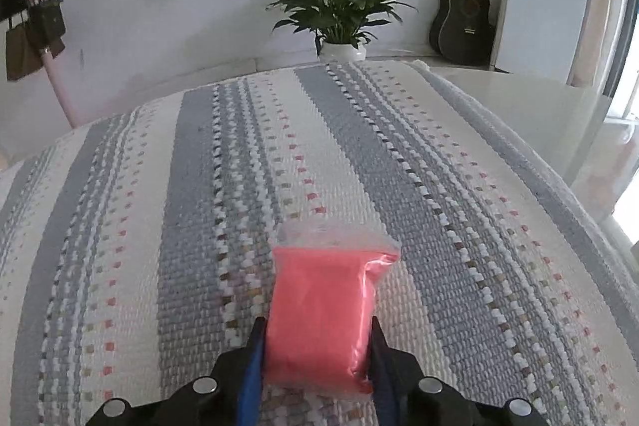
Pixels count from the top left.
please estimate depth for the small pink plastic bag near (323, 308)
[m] ~0.108 metres
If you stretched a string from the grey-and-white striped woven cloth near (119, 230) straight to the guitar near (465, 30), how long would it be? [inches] ~72.1 inches
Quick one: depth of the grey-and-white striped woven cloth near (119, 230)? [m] ~0.169 metres
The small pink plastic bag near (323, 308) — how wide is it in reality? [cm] ~3.7 centimetres
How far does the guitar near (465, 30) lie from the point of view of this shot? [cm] ~120.0 centimetres
